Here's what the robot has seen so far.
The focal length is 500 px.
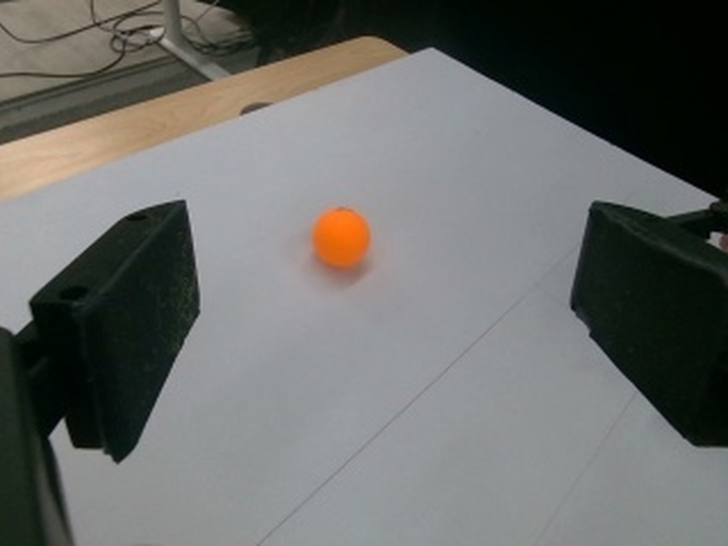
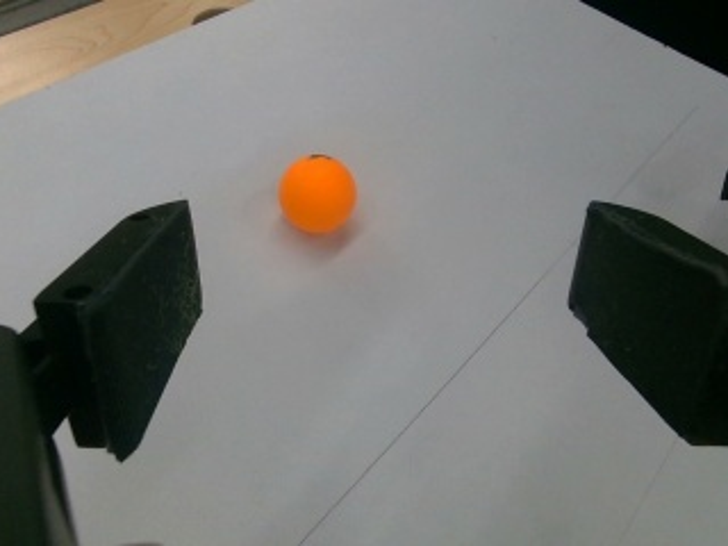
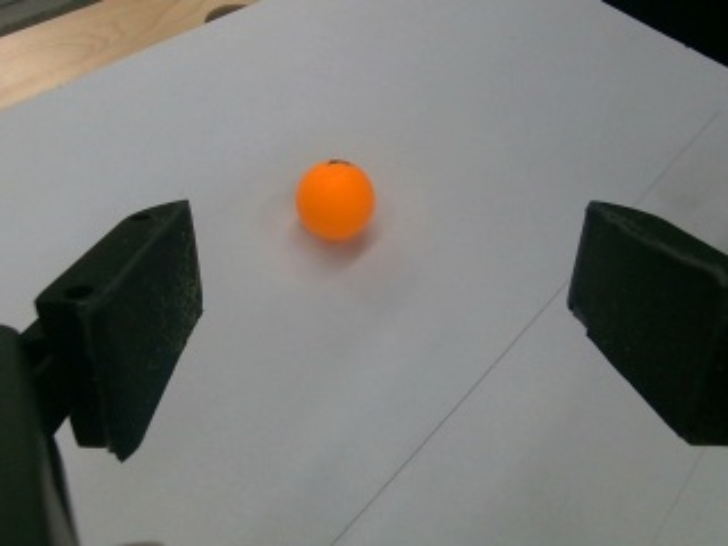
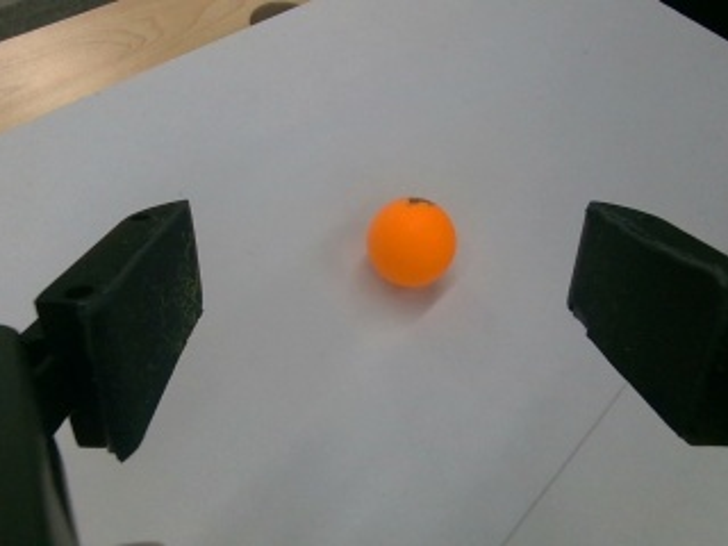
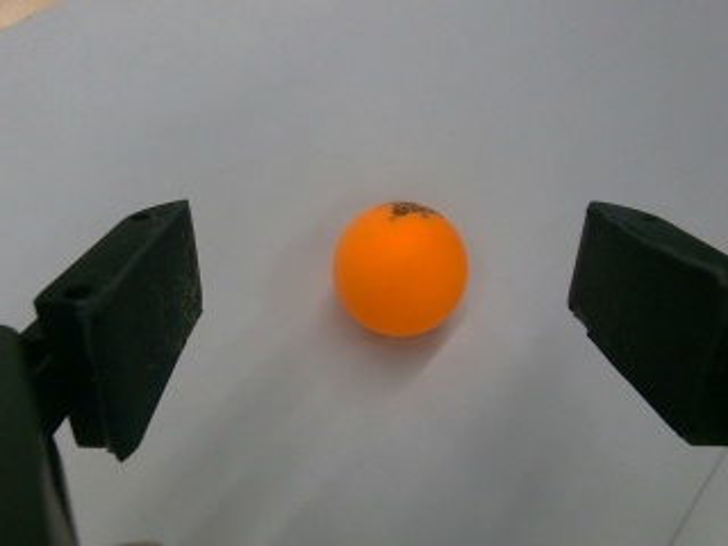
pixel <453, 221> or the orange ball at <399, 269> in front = orange ball at <399, 269>
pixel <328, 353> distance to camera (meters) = 0.16
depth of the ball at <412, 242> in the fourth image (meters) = 0.21
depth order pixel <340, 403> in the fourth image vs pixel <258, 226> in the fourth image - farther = pixel <258, 226> in the fourth image
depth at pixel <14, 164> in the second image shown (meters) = 0.27
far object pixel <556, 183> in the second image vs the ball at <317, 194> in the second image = pixel <556, 183> in the second image
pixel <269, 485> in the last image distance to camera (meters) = 0.14
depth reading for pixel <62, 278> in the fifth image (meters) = 0.07
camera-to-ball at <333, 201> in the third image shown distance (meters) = 0.24
